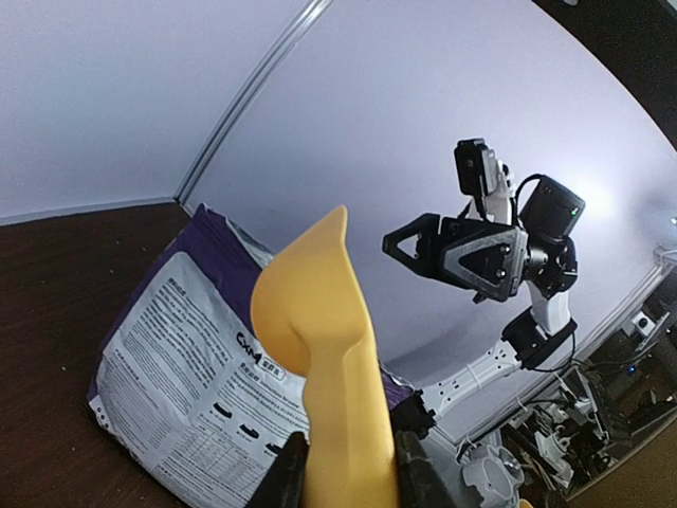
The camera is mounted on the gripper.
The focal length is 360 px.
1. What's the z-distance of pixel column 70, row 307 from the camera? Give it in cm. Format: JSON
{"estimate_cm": 42.3}
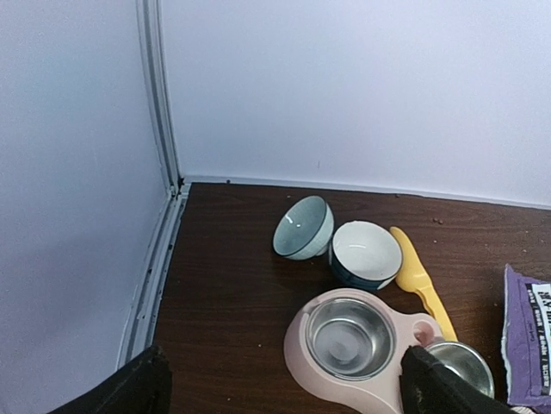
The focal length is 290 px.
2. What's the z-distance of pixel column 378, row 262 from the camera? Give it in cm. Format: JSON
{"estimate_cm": 41.0}
